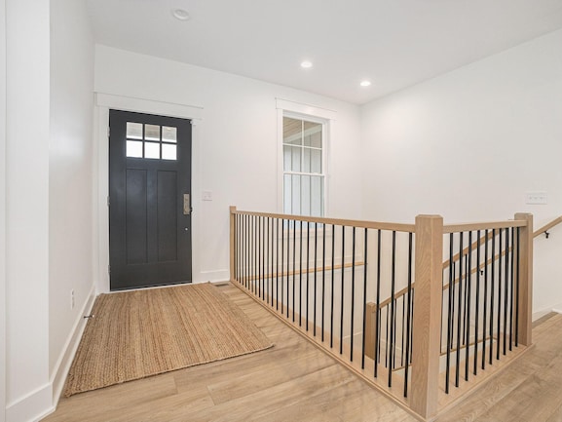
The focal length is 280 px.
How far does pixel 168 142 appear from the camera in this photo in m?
3.34

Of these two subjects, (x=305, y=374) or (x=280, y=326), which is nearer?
(x=305, y=374)

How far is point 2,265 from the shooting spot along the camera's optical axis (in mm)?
1178

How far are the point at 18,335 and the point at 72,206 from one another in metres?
0.99

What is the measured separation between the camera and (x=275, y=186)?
12.9ft

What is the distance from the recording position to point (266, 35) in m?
2.83

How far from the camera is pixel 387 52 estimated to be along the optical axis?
3.07m

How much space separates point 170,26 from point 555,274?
443cm

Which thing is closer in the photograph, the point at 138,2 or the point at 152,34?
the point at 138,2

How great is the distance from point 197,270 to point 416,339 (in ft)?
9.01

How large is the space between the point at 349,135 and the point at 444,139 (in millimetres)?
1498

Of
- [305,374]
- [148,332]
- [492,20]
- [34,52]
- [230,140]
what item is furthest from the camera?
[230,140]

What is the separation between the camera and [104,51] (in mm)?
3044

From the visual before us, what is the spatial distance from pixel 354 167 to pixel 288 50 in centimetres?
219

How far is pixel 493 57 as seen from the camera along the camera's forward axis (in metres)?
3.02

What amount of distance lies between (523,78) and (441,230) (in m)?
2.81

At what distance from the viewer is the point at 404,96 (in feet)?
13.1

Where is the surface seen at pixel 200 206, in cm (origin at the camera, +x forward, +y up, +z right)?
(345, 6, -99)

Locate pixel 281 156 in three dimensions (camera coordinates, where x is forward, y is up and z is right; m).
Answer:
(3.97, 0.79, 0.02)

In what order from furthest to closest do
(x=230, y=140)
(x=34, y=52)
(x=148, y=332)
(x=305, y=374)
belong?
(x=230, y=140) > (x=148, y=332) > (x=305, y=374) > (x=34, y=52)

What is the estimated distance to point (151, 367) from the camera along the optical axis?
5.43 ft

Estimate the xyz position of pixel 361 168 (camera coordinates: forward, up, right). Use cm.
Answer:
(468, 73, 139)

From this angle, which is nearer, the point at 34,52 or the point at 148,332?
the point at 34,52
